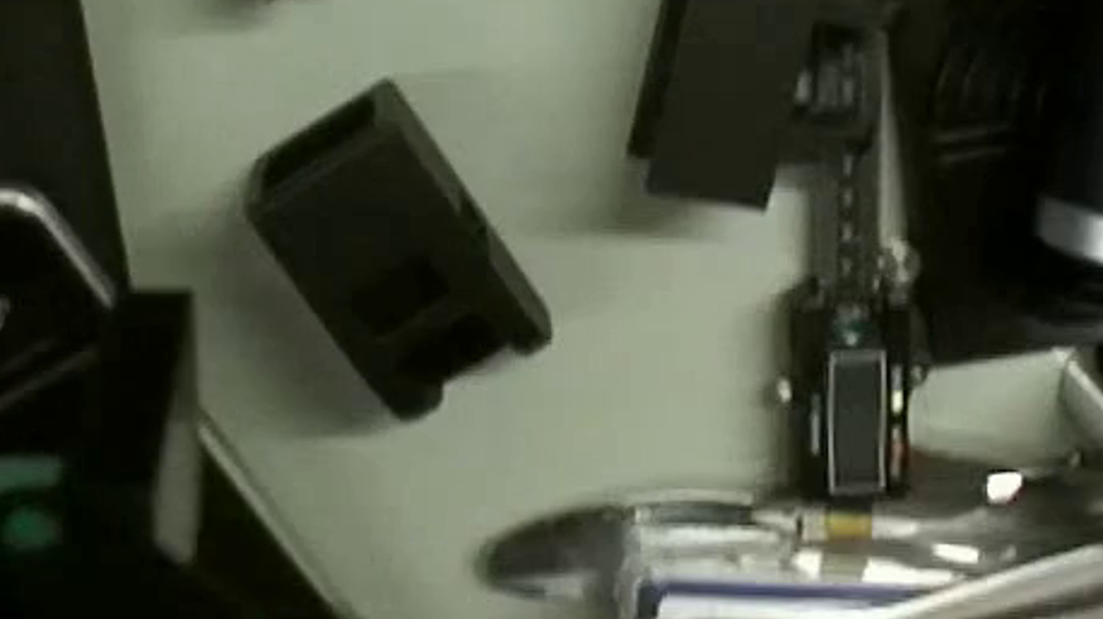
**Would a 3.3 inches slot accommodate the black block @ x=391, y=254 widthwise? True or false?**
true

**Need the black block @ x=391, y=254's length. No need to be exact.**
3 inches

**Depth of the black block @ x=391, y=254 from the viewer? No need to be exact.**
17 inches

